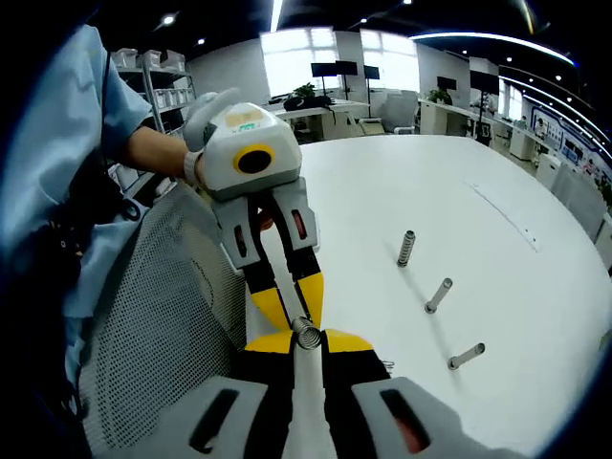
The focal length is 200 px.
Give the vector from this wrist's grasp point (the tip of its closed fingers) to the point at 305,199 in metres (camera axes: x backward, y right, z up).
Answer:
(-0.046, -0.008, 0.094)

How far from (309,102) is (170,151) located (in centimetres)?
211.7

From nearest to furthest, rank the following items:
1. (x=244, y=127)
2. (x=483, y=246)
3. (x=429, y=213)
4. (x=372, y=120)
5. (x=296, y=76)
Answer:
(x=244, y=127)
(x=483, y=246)
(x=429, y=213)
(x=372, y=120)
(x=296, y=76)

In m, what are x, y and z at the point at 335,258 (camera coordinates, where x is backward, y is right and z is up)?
(-0.302, 0.038, -0.033)

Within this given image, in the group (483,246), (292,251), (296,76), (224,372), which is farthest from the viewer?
(296,76)

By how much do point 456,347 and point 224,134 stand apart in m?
0.308

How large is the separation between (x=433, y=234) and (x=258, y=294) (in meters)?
0.307

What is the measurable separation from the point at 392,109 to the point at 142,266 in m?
2.810

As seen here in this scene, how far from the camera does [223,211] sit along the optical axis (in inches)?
6.25

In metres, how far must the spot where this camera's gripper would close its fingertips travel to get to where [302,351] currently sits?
0.105

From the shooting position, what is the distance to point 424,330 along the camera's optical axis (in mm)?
197

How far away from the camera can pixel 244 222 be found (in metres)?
0.159

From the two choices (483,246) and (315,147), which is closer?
(483,246)

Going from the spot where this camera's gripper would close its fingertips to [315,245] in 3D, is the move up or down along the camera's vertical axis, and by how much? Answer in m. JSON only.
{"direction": "up", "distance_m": 0.055}

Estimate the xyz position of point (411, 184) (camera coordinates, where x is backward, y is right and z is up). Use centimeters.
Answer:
(-44.0, 24.9, 13.0)

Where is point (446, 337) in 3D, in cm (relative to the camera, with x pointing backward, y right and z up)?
(-18.2, 16.5, -12.2)

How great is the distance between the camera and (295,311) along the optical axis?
0.244 meters

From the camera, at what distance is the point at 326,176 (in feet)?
1.661

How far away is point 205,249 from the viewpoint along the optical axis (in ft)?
0.986

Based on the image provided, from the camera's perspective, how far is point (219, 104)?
0.111m

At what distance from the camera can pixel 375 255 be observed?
29.6 centimetres

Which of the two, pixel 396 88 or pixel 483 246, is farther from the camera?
pixel 396 88

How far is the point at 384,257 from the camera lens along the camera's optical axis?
0.290 metres

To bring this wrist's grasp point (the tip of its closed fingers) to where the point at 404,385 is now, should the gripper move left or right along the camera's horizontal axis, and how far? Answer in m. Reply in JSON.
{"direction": "right", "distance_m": 0.028}

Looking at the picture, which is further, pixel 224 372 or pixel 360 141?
pixel 360 141

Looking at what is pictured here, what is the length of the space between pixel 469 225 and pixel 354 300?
0.289 m

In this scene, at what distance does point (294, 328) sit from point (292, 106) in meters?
2.274
